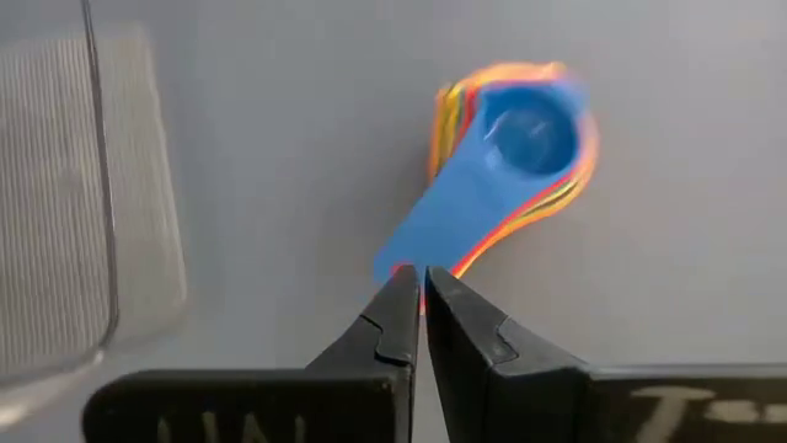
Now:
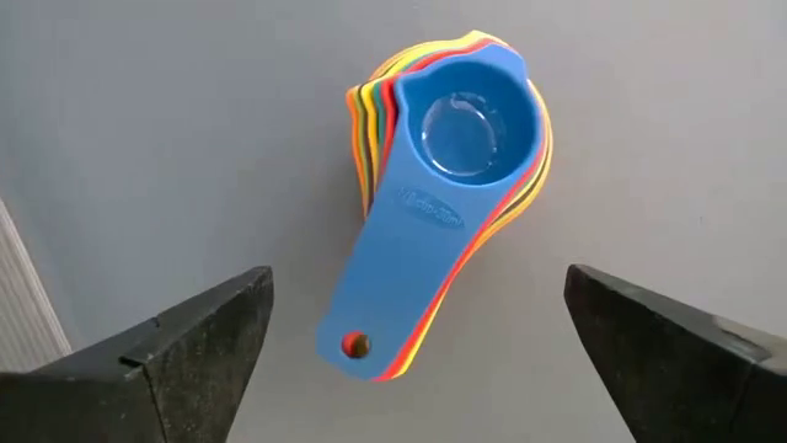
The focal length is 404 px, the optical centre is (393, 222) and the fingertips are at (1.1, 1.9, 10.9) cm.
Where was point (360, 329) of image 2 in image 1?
[407, 263]
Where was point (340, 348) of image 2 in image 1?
[389, 273]
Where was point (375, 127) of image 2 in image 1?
[454, 121]
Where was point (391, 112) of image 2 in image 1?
[469, 113]
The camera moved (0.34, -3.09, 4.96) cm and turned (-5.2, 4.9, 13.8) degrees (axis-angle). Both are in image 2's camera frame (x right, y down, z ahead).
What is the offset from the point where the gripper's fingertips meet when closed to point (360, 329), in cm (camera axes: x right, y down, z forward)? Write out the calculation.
Match in image 1: (407, 263)
Lens distortion: small
Corrected for the turn = (407, 263) rotated by (5.2, -4.9, -13.8) degrees = (378, 226)
Parallax in y = 226 - 329 = -103 px
Pixels from centre = 226 - 222 = 4 px
Depth = (focal length * move down - pixels from centre * move ahead) / parallax = (404 * (-3.09) - 4 * 4.96) / (-103) = (-1248.36 - 19.84) / (-103) = -1268.2 / (-103) = 12.3 cm
Right of the camera = (x - centre x) * depth / focal length = (360 - 393) * 12.3 / 404 = -1.0 cm
Down from the camera = (y - centre y) * depth / focal length = (329 - 222) * 12.3 / 404 = 3.3 cm
From the fingertips = (right, down, depth) - fingertips = (-1.0, 3.3, 12.3) - (1.1, 1.9, 10.9) = (-2.1, 1.4, 1.4) cm
Between the fingers? maybe
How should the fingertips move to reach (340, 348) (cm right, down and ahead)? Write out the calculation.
Match in image 1: (389, 273)
Lens distortion: small
Corrected for the turn = (389, 273) rotated by (5.2, -4.9, -13.8) degrees = (363, 240)
Parallax in y = 240 - 348 = -108 px
Pixels from centre = 240 - 222 = 18 px
Depth = (focal length * move down - pixels from centre * move ahead) / parallax = (404 * (-3.09) - 18 * 4.96) / (-108) = (-1248.36 - 89.28) / (-108) = -1337.64 / (-108) = 12.4 cm
Right of the camera = (x - centre x) * depth / focal length = (340 - 393) * 12.4 / 404 = -1.6 cm
Down from the camera = (y - centre y) * depth / focal length = (348 - 222) * 12.4 / 404 = 3.9 cm
From the fingertips = (right, down, depth) - fingertips = (-1.6, 3.9, 12.4) - (1.1, 1.9, 10.9) = (-2.7, 2.0, 1.5) cm
Between the fingers? no
